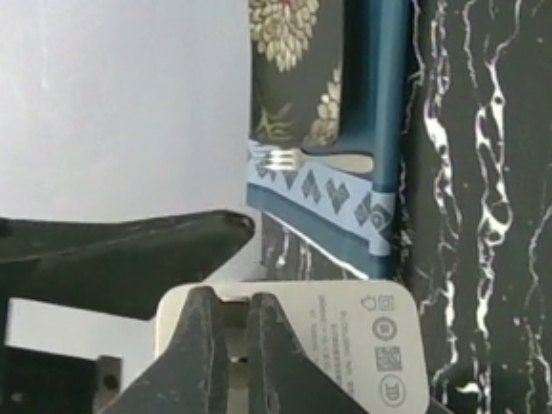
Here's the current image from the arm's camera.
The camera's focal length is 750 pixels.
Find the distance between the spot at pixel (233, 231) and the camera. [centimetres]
22.5 centimetres
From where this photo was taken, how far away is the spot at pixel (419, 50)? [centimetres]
48.6 centimetres
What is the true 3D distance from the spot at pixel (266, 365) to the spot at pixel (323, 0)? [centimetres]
51.9 centimetres
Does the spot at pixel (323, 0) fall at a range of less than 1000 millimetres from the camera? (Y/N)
Y
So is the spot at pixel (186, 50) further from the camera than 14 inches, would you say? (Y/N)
Y
